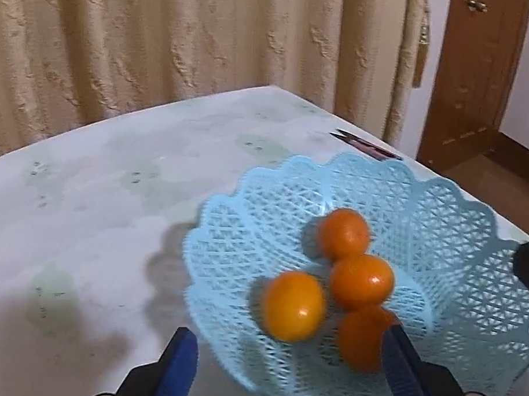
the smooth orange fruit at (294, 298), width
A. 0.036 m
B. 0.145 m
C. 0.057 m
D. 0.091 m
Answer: A. 0.036 m
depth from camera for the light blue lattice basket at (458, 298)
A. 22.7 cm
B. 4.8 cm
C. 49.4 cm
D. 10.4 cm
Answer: A. 22.7 cm
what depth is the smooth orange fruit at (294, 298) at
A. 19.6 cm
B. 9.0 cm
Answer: A. 19.6 cm
